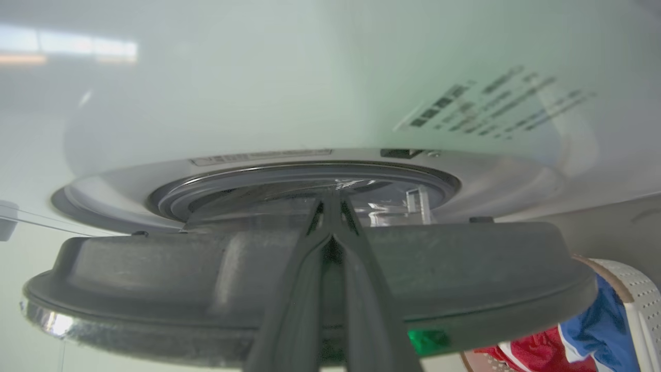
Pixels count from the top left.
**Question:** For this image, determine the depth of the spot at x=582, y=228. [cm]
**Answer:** approx. 41 cm

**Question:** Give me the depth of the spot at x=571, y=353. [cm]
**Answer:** approx. 34 cm

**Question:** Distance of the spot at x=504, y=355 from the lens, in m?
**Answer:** approx. 0.46 m

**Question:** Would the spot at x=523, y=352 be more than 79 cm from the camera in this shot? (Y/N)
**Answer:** N

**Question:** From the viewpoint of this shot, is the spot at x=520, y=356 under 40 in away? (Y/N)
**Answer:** Y

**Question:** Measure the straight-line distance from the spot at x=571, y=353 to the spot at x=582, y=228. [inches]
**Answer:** approx. 8 in

